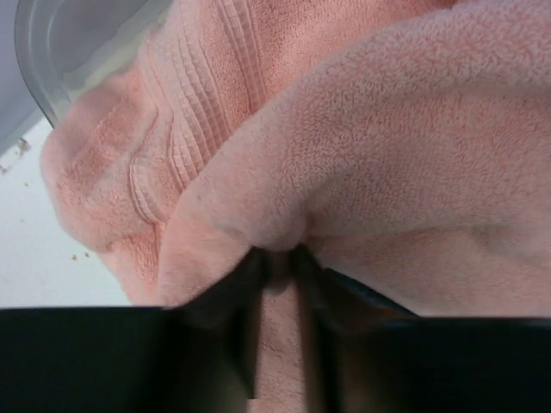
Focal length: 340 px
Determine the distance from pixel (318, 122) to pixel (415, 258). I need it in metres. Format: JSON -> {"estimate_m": 0.074}
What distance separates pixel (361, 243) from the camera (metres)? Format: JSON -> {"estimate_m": 0.142}
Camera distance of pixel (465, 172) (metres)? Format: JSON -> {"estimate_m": 0.117}
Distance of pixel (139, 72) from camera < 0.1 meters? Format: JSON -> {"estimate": false}
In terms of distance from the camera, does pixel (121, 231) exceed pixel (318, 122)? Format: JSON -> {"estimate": true}
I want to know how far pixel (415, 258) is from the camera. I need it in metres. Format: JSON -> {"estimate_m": 0.142}
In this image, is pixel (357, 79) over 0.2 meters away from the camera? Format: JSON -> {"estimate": false}
